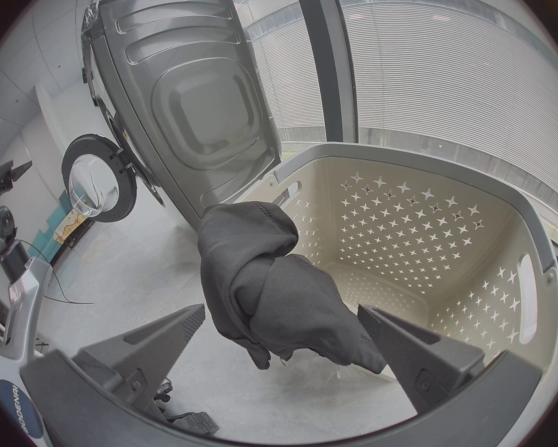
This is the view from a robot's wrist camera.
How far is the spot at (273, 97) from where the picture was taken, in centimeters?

66.0 centimeters

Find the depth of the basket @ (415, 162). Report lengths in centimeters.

18.5 centimeters

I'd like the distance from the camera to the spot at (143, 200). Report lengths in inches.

54.7 inches

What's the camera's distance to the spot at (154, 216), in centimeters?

104.4 centimeters

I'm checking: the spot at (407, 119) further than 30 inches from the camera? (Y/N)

N

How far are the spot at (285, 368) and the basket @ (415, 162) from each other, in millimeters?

477 millimeters

